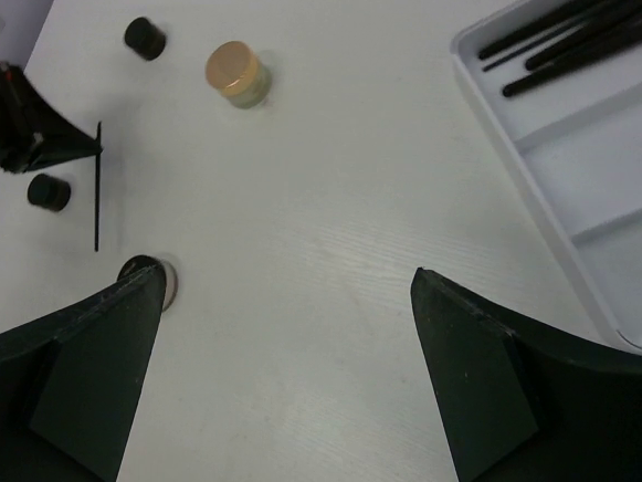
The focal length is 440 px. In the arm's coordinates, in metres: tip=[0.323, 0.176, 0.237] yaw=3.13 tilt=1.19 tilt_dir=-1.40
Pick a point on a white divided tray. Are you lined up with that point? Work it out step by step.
White divided tray: pixel (598, 229)
Where the gripper would land if lowered vertically: (409, 318)
Error right in the picture ≈ 0.138 m
Error up in the picture ≈ 0.056 m
Picture right, in the arm's axes = (cos(yaw), sin(yaw)) = (cos(3.13), sin(3.13)) = (-1.000, 0.012)
Picture up, in the arm's axes = (-sin(yaw), cos(yaw)) = (-0.012, -1.000)
Move = error right · picture right + error up · picture up = 0.138 · (-1.000, 0.012) + 0.056 · (-0.012, -1.000) = (-0.139, -0.054) m
New position = tip + move = (0.323, 0.176) + (-0.139, -0.054) = (0.184, 0.122) m
Length of the move = √((-0.139)² + (-0.054)²) = 0.149 m
Lined up (within 0.02 m)? 0.149 ≥ 0.02, so no
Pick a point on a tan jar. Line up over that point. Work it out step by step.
Tan jar: pixel (235, 72)
Where the gripper would land if lowered vertically: (409, 318)
Error right in the picture ≈ -0.143 m
Error up in the picture ≈ 0.244 m
Picture right, in the arm's axes = (cos(yaw), sin(yaw)) = (cos(3.13), sin(3.13)) = (-1.000, 0.012)
Picture up, in the arm's axes = (-sin(yaw), cos(yaw)) = (-0.012, -1.000)
Move = error right · picture right + error up · picture up = -0.143 · (-1.000, 0.012) + 0.244 · (-0.012, -1.000) = (0.140, -0.246) m
New position = tip + move = (0.323, 0.176) + (0.140, -0.246) = (0.463, -0.070) m
Length of the move = √(0.140² + (-0.246)²) = 0.283 m
Lined up already (within 0.02 m)? 0.283 ≥ 0.02, so no
